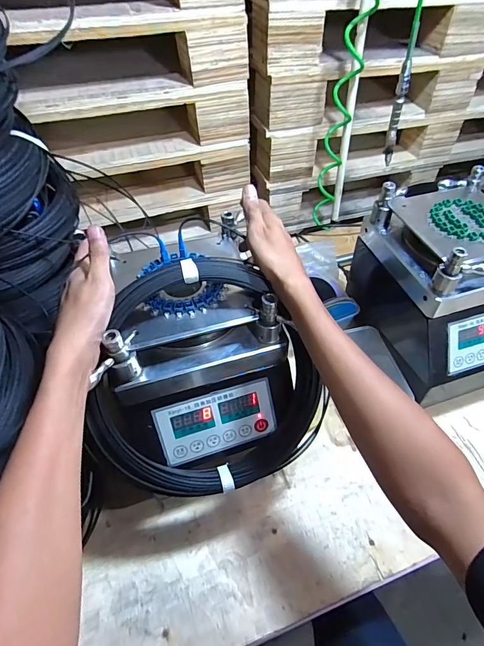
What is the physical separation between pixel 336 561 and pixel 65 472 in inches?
15.63

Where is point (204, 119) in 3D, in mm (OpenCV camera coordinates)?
(-77, -444, 842)

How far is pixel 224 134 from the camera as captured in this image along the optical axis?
0.877 m

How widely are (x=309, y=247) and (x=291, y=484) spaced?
433 millimetres

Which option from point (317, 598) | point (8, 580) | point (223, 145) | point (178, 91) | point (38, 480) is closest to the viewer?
point (8, 580)

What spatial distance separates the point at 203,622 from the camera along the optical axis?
18.58 inches

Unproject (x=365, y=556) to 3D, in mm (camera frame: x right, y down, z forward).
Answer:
(176, 331, 506)

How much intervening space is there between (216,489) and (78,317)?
26.1 cm

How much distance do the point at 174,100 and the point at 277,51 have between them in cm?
23.0

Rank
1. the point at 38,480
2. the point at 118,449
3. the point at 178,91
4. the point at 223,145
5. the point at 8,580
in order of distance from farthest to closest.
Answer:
the point at 223,145, the point at 178,91, the point at 118,449, the point at 38,480, the point at 8,580

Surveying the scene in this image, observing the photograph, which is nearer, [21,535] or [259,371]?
[21,535]

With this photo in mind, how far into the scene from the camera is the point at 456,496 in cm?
29.3

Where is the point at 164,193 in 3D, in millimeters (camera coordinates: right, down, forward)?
(-193, -329, 988)

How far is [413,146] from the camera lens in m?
1.037

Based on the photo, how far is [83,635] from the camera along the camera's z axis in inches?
18.61

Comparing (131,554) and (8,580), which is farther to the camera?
(131,554)

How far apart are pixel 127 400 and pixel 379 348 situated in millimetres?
437

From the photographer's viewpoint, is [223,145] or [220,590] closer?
[220,590]

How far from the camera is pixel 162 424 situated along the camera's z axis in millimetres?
474

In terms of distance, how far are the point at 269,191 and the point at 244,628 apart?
0.909 meters

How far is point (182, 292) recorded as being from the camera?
1.599 feet

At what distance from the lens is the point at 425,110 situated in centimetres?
96.3

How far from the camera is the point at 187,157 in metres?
0.888
